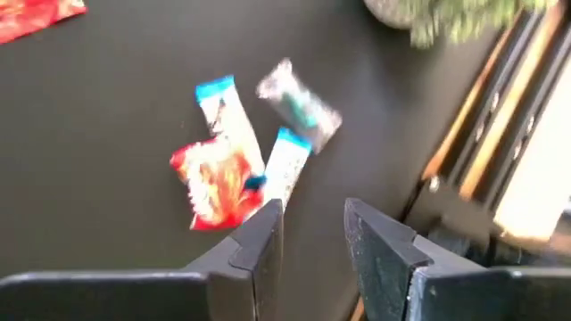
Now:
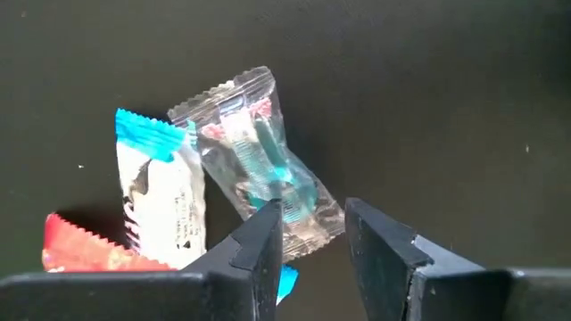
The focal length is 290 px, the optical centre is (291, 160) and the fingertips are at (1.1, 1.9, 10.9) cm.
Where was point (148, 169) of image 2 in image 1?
[223, 98]
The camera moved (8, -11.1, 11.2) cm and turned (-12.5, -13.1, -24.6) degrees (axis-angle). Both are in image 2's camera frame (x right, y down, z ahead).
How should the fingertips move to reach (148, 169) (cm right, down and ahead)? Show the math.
Same point in image 1: (223, 98)
Lens distortion: small
Corrected for the turn = (223, 98) rotated by (12.5, 13.1, 24.6) degrees = (334, 20)
Shift in x = 334 − 148 = 186 px
Pixels from centre = 334 − 291 = 43 px
Depth = (focal length × move right − pixels from centre × move ahead) / shift = (290 × 8 − 43 × 11.2) / 186 = (2320 − 481.6) / 186 = 1838.4 / 186 = 9.9 cm
Right of the camera = (x − centre x) × depth / focal length = (148 − 291) × 9.9 / 290 = -4.9 cm
Down from the camera = (y − centre y) × depth / focal length = (169 − 160) × 9.9 / 290 = 0.3 cm
From the fingertips = (right, down, depth) − fingertips = (-4.9, 0.3, 9.9) − (1.1, 1.9, 10.9) = (-6.0, -1.6, -1.0) cm
Would closing now pinch that exact spot? no
